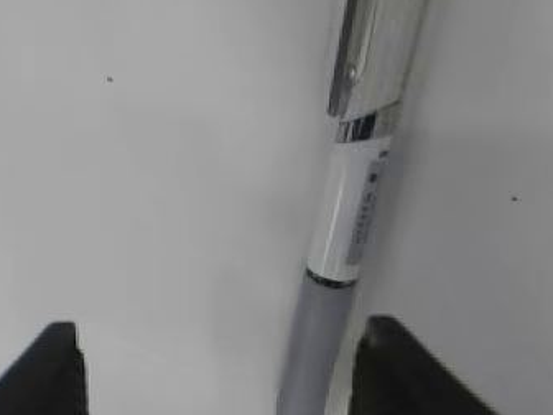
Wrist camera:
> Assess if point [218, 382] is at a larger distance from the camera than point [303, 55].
Yes
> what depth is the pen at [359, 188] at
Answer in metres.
0.173m
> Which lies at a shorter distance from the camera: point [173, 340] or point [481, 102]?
Point [481, 102]
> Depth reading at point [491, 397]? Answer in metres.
0.196m
